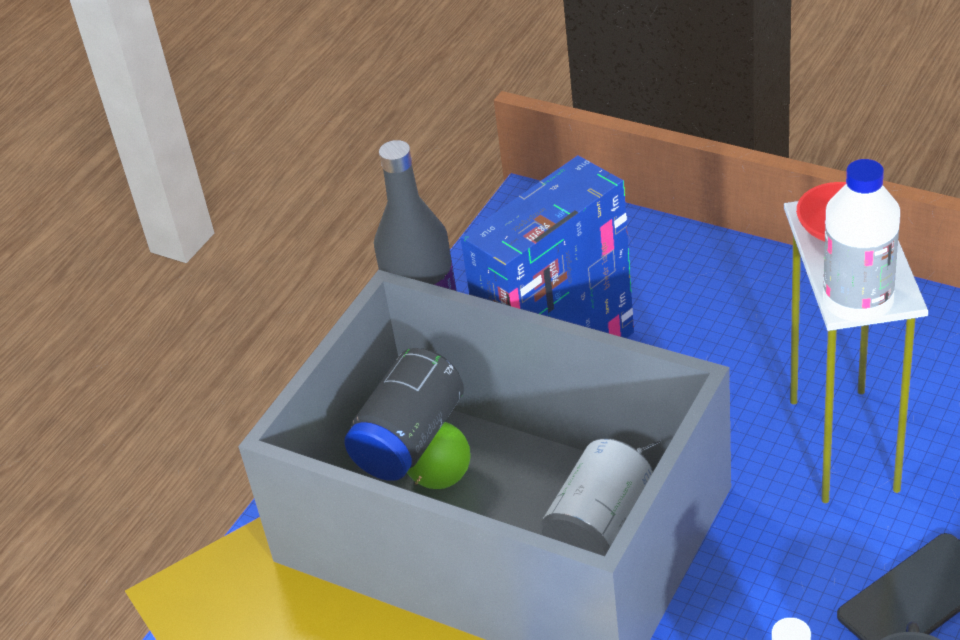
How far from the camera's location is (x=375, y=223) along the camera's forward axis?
3.409 m

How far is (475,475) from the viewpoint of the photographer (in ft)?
5.808

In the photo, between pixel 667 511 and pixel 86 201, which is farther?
pixel 86 201

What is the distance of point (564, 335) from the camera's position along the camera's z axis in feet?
5.482

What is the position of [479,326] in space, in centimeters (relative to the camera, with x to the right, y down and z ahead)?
(-0.1, 0.6, 172.4)

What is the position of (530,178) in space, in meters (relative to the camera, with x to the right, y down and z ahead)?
(0.062, -0.172, 2.115)

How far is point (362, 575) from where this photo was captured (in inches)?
65.17

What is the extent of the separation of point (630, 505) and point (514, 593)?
171 millimetres

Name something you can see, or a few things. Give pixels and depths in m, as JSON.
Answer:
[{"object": "box", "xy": [558, 251], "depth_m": 1.731}, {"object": "can", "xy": [597, 496], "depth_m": 1.638}]

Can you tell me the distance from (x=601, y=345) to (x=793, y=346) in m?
0.217

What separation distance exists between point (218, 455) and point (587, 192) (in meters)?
1.423

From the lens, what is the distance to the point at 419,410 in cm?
166.6

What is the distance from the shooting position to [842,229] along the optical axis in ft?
4.759

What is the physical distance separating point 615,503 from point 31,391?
1.798 meters

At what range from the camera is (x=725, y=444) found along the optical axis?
5.465 feet

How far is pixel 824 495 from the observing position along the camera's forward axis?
5.550 ft

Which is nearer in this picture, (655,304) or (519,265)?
(519,265)
